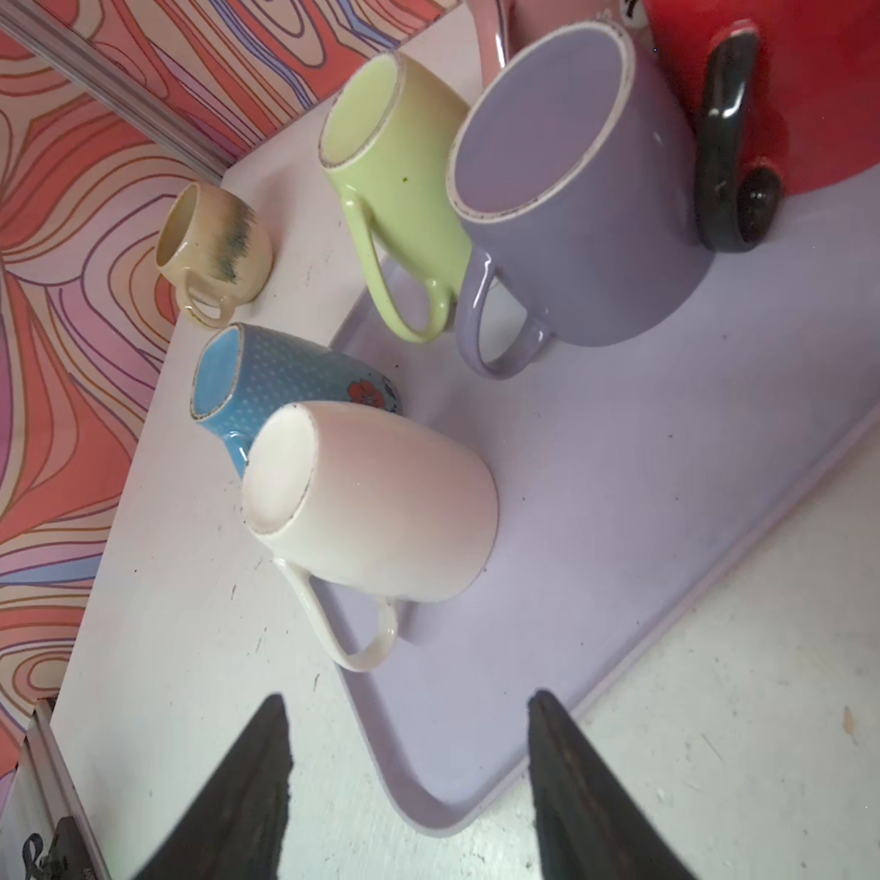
the white mug sideways distance from gripper:
0.6 cm to the left.
remaining gripper advance to the white mug:
9.9 cm.
gripper advance needed to reach the tray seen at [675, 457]:
10.6 cm.
the tray lateral offset from jaws:
11.1 cm to the right.
